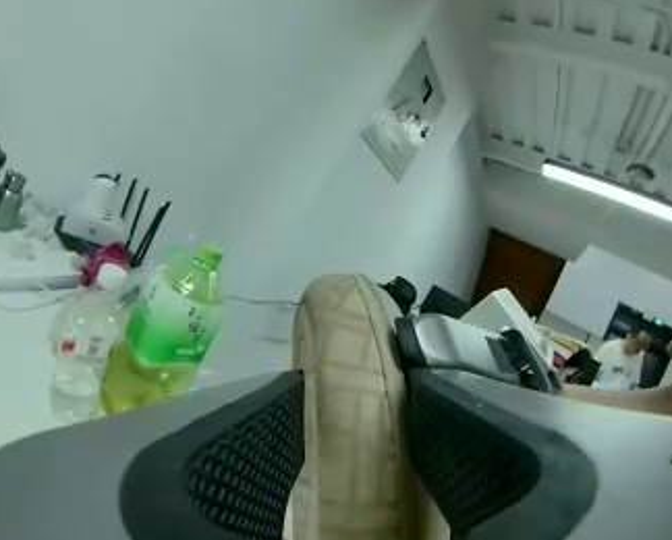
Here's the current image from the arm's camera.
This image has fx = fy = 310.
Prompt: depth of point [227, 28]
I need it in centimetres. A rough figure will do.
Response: 81 centimetres.

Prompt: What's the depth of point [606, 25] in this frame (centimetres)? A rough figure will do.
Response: 105 centimetres.

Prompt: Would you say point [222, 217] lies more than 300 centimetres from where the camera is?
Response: Nope.

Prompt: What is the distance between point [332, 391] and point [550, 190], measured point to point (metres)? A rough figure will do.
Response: 3.95 metres.

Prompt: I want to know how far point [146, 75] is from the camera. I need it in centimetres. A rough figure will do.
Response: 74 centimetres.

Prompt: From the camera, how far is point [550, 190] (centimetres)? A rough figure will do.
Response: 305 centimetres.

